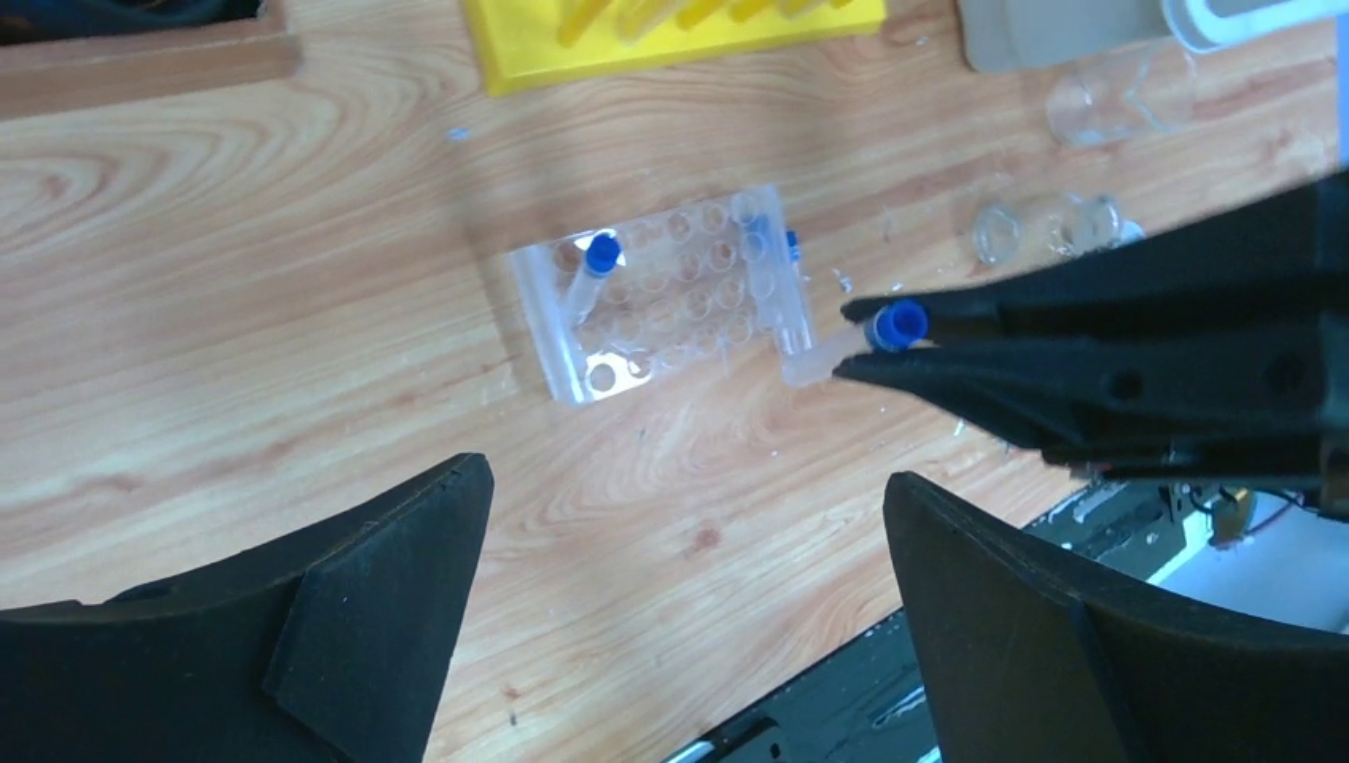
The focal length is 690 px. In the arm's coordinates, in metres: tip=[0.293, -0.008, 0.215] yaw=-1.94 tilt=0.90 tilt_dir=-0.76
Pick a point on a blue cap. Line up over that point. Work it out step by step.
Blue cap: pixel (901, 318)
Going straight down, the gripper lands at: (505, 399)
Gap right in the picture ≈ 0.083 m
Gap up in the picture ≈ 0.037 m
Picture right, in the arm's axes = (cos(yaw), sin(yaw)) = (cos(-1.94), sin(-1.94)) = (-0.361, -0.933)
Picture up, in the arm's axes = (-sin(yaw), cos(yaw)) = (0.933, -0.361)
Move = gap right * picture right + gap up * picture up = 0.083 * (-0.361, -0.933) + 0.037 * (0.933, -0.361) = (0.005, -0.091) m
New position = tip + move = (0.293, -0.008) + (0.005, -0.091) = (0.298, -0.099) m
Length of the move = sqrt(0.005^2 + (-0.091)^2) = 0.091 m
Lined up already (within 0.02 m)? 0.091 >= 0.02, so no
